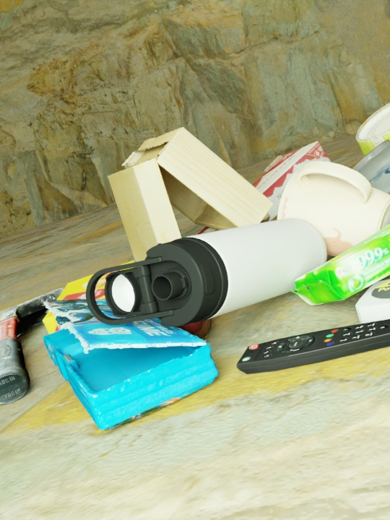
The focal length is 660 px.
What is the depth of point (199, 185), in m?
0.692
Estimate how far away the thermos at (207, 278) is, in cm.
56.1
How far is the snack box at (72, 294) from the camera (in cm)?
76.8
